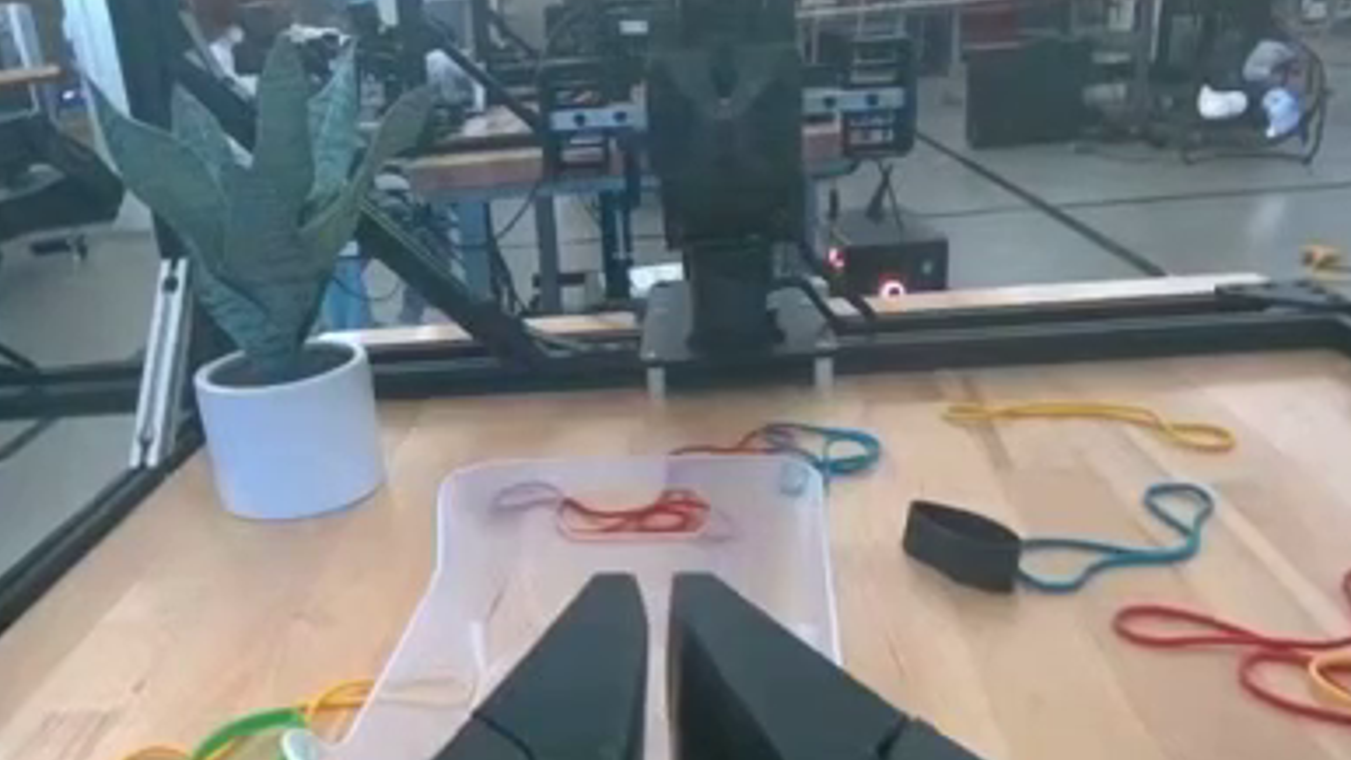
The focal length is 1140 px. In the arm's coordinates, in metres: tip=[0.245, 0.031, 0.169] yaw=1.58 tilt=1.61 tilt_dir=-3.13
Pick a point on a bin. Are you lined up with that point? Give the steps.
Bin: at (614, 544)
Going straight down, the gripper lands: below the image
Offset right in the image ≈ 0.009 m
Offset up in the image ≈ 0.410 m
Image right, in the arm's axes = (cos(yaw), sin(yaw)) = (cos(1.58), sin(1.58)) = (-0.009, 1.000)
Image up, in the arm's axes = (-sin(yaw), cos(yaw)) = (-1.000, -0.009)
Move = offset right × image right + offset up × image up = 0.009 × (-0.009, 1.000) + 0.410 × (-1.000, -0.009) = (-0.410, 0.005) m
Target = tip + move = (0.245, 0.031) + (-0.410, 0.005) = (-0.165, 0.036) m
Length of the move = √((-0.410)² + 0.005²) = 0.410 m
Lined up (within 0.02 m)? 0.410 ≥ 0.02, so no
